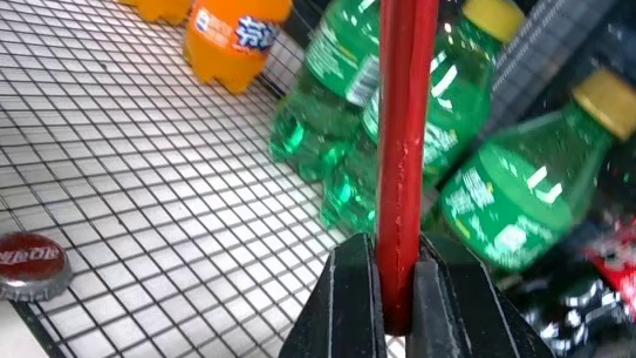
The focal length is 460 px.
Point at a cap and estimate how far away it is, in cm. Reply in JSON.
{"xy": [615, 105], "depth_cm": 19.9}
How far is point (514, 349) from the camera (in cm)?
6.5
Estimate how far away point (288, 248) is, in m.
0.260
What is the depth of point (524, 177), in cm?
21.6
